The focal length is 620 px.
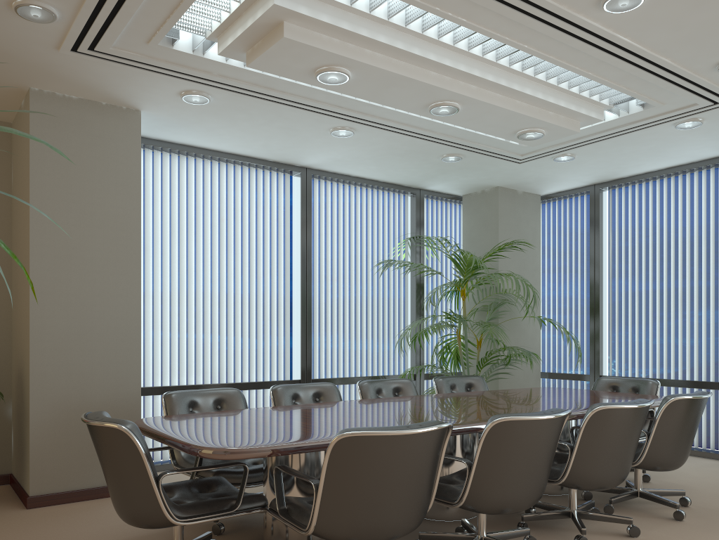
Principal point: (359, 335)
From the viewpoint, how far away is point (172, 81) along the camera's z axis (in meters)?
4.38

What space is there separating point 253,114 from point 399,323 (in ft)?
10.9

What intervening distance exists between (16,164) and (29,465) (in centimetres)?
241

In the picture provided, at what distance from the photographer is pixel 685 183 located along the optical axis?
6633mm

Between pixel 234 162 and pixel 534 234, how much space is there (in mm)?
3864

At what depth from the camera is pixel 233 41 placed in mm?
3572

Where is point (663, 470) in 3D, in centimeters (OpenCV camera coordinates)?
(208, 91, 423)

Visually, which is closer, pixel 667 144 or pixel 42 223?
pixel 42 223

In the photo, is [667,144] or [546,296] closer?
[667,144]

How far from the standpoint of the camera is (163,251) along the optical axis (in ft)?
19.1

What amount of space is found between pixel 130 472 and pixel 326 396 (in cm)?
237

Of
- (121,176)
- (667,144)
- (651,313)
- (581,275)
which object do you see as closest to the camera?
(121,176)

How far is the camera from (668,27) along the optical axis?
360cm

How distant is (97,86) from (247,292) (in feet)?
7.97

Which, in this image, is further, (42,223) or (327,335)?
(327,335)

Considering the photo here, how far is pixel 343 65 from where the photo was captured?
3698mm

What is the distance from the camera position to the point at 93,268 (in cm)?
473

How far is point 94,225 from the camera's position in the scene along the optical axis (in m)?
4.73

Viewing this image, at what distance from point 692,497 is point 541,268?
394cm

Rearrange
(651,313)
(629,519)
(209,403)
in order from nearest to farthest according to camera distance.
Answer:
1. (629,519)
2. (209,403)
3. (651,313)

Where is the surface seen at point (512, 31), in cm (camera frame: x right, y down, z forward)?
(90, -179, 366)

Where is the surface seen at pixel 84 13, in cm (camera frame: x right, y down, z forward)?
(-152, -178, 342)

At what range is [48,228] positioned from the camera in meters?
4.54
